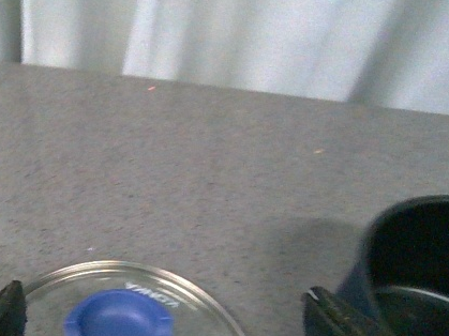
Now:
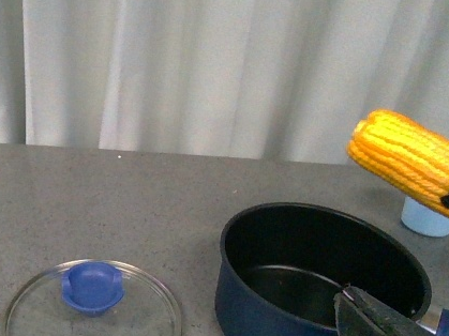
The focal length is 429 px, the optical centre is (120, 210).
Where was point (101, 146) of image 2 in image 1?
[126, 70]
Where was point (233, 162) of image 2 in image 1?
[308, 104]
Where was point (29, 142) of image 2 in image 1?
[27, 61]
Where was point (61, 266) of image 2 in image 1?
[66, 273]
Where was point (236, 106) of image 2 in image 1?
[327, 22]
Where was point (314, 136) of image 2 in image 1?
[432, 73]
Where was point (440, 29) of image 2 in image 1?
out of view
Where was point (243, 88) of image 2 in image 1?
out of view
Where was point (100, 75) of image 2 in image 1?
out of view
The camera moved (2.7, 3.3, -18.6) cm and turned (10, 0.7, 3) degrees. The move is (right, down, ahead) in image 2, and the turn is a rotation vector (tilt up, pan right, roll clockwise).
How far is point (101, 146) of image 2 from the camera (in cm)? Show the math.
Same point in image 1: (126, 70)
Lens distortion: small
With the camera's turn undone = (126, 70) rotated by (-10, -0.7, -3) degrees = (115, 149)
Shift in x = 115 - 101 = 14 px
Pixels from centre = 115 - 120 = -5 px
Depth = (focal length × move right - pixels from centre × move ahead) / shift = (429 × 2.7 - (-5) × (-18.6)) / 14 = (1158.3 - 93) / 14 = 1065.3 / 14 = 76.1 cm
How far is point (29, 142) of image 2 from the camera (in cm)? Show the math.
Same point in image 1: (27, 61)
Lens distortion: small
With the camera's turn undone = (27, 61) rotated by (-10, -0.7, -3) degrees = (20, 145)
Shift in x = 20 - 29 = -9 px, too small to triangulate
Depth by eye ≈ 74.7 cm
